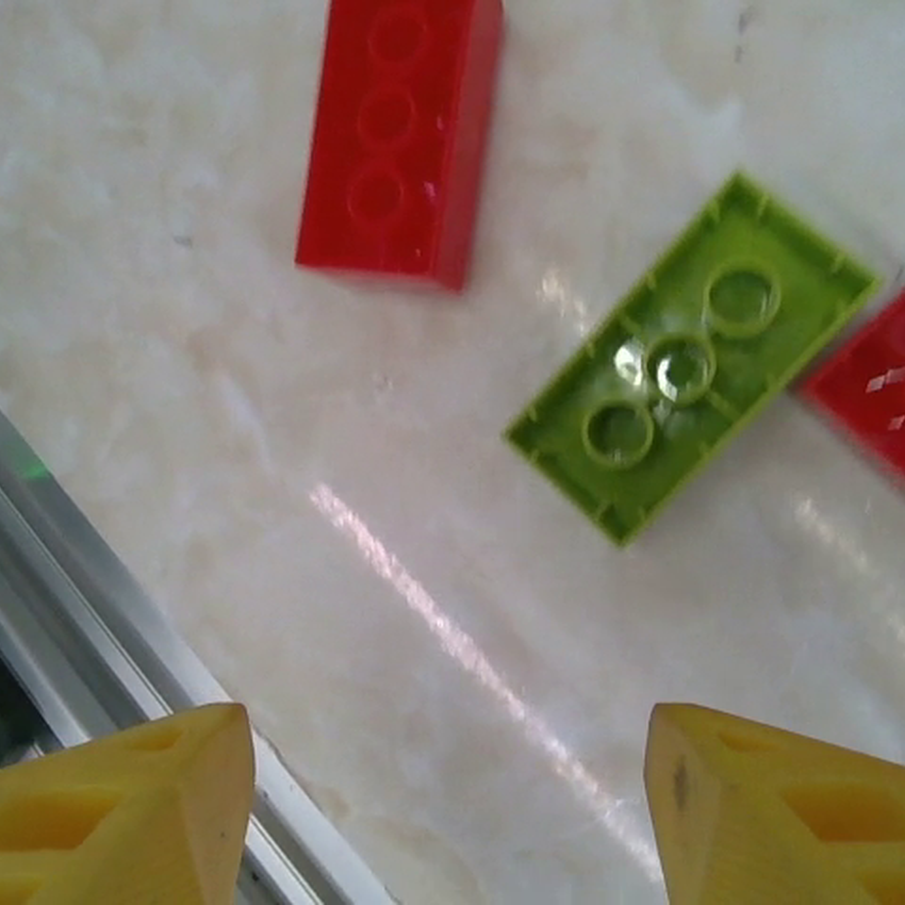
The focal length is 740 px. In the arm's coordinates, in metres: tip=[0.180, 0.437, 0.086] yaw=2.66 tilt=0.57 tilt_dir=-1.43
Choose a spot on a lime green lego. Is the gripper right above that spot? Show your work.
Lime green lego: pixel (749, 293)
Going straight down, the gripper lands at: (566, 620)
Offset right in the picture ≈ 0.037 m
Offset up in the picture ≈ 0.065 m
Picture right, in the arm's axes = (cos(yaw), sin(yaw)) = (cos(2.66), sin(2.66)) = (-0.886, 0.463)
Picture up, in the arm's axes = (-sin(yaw), cos(yaw)) = (-0.463, -0.886)
Move = offset right * picture right + offset up * picture up = 0.037 * (-0.886, 0.463) + 0.065 * (-0.463, -0.886) = (-0.063, -0.040) m
Target = tip + move = (0.180, 0.437) + (-0.063, -0.040) = (0.117, 0.397) m
Length of the move = sqrt((-0.063)^2 + (-0.040)^2) = 0.075 m
Lined up (within 0.02 m)? 0.075 >= 0.02, so no
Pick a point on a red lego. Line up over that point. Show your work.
Red lego: pixel (410, 66)
Going straight down, the gripper lands at: (566, 620)
Offset right in the picture ≈ -0.026 m
Offset up in the picture ≈ 0.115 m
Picture right, in the arm's axes = (cos(yaw), sin(yaw)) = (cos(2.66), sin(2.66)) = (-0.886, 0.463)
Picture up, in the arm's axes = (-sin(yaw), cos(yaw)) = (-0.463, -0.886)
Move = offset right * picture right + offset up * picture up = -0.026 * (-0.886, 0.463) + 0.115 * (-0.463, -0.886) = (-0.030, -0.114) m
Target = tip + move = (0.180, 0.437) + (-0.030, -0.114) = (0.150, 0.323) m
Length of the move = sqrt((-0.030)^2 + (-0.114)^2) = 0.118 m
Lined up before moving (within 0.02 m)? 0.118 >= 0.02, so no
